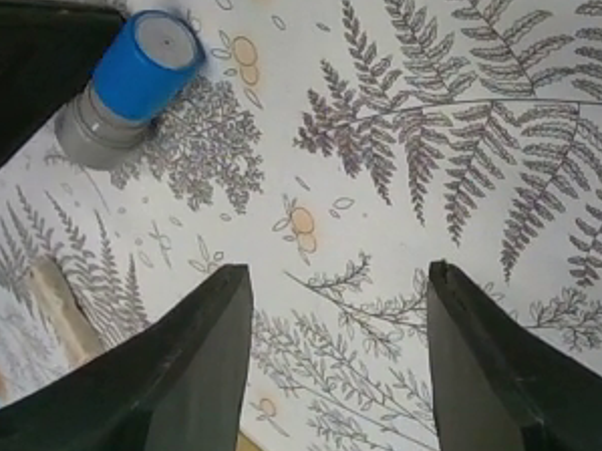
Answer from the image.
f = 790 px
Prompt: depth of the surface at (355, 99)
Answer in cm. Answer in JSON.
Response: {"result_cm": 23.6}

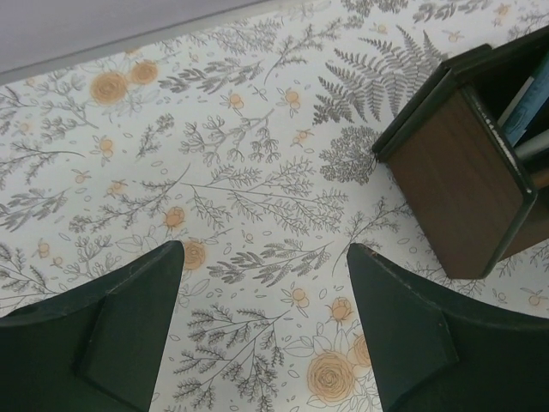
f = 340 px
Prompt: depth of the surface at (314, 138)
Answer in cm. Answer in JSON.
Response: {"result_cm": 32.9}

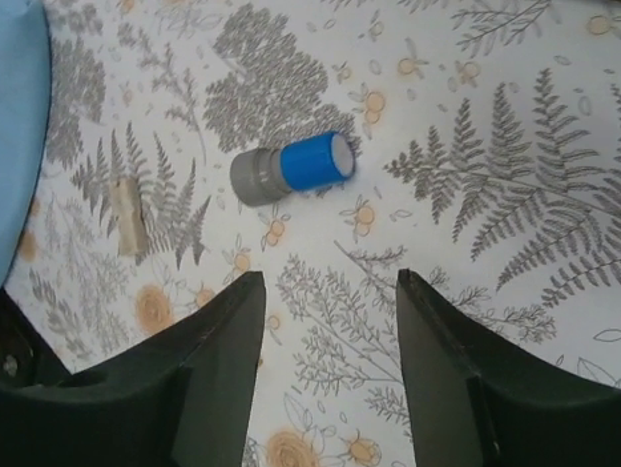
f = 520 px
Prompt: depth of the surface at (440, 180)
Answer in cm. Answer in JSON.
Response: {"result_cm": 25.6}

